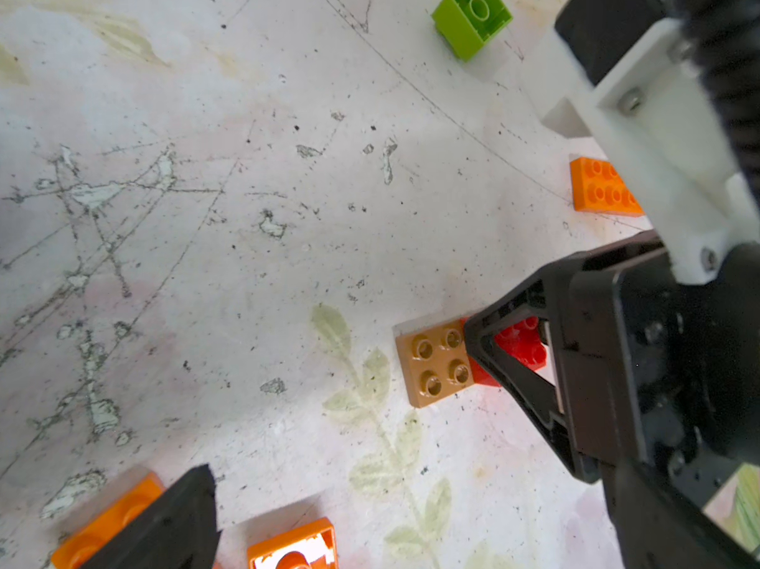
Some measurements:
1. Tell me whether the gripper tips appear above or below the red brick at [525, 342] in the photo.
below
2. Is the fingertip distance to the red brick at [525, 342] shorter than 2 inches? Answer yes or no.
no
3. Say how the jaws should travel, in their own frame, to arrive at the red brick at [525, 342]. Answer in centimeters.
right: 5.0 centimeters, down: 3.6 centimeters, forward: 9.6 centimeters
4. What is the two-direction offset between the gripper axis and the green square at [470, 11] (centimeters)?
right: 2.9 centimeters, up: 9.5 centimeters
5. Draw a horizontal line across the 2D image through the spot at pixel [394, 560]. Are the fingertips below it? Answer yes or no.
no
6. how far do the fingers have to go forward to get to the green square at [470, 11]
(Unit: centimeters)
19.8 centimeters
